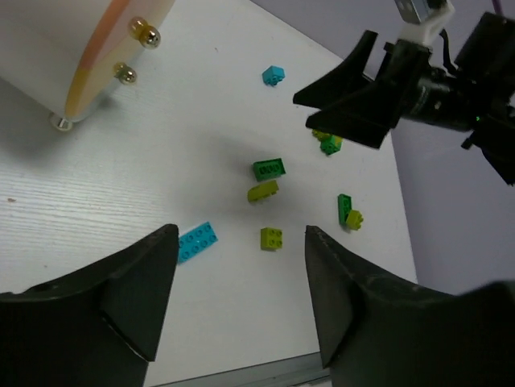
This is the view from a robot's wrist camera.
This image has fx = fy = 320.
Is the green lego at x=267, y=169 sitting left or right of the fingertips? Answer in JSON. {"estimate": "right"}
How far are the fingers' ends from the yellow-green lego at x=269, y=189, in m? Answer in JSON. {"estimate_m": 0.38}
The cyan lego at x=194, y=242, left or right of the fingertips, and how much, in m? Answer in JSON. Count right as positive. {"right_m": -0.07}
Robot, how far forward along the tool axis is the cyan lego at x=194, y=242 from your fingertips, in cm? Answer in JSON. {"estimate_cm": 14}
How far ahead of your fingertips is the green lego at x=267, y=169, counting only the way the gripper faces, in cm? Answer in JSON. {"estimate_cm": 31}
